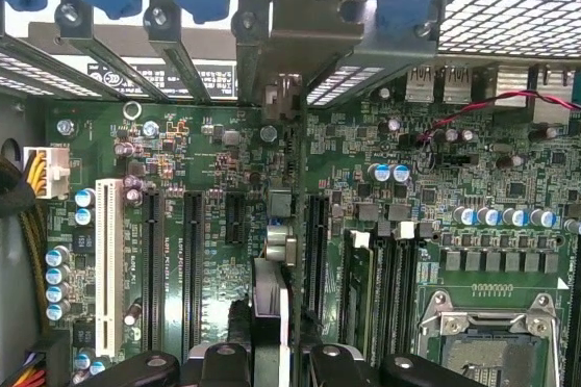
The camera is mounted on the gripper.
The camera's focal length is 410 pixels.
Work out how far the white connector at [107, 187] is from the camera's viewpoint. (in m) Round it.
0.19 meters
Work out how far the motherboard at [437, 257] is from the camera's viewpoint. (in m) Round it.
0.21 meters
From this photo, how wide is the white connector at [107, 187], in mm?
12 millimeters
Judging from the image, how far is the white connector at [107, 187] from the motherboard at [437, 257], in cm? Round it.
17 centimeters
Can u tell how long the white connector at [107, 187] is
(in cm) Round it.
9 centimeters
